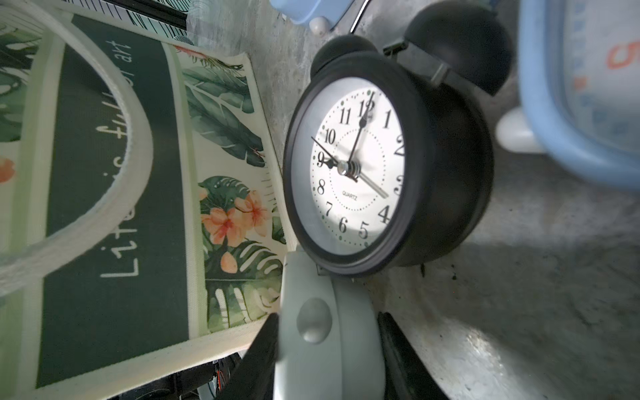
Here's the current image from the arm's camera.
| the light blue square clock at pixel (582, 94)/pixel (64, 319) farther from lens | Pixel (64, 319) |
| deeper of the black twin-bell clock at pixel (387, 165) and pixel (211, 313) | Pixel (211, 313) |
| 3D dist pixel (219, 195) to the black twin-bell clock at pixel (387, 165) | 5.6 inches |
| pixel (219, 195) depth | 6.9 inches |
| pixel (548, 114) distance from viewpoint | 2.0 inches |
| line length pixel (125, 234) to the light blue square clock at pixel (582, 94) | 7.9 inches |
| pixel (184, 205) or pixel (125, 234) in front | Pixel (125, 234) |
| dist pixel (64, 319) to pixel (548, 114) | 7.9 inches |
